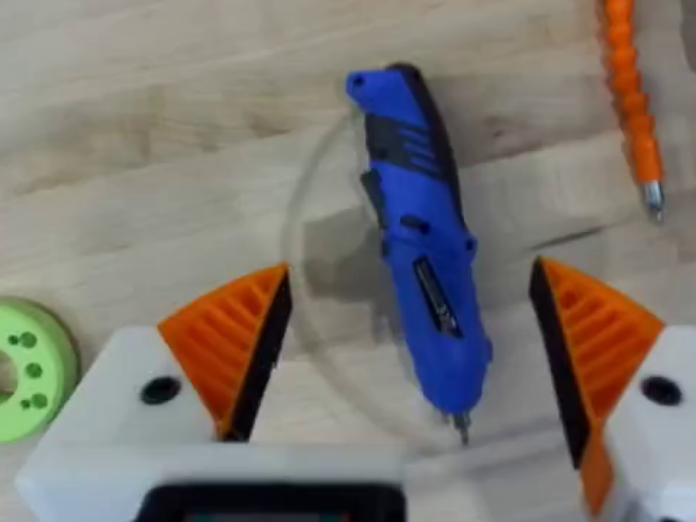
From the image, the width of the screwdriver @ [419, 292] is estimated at 5 cm.
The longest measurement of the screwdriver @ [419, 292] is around 20 cm.
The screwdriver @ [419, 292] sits 30 cm from the camera.
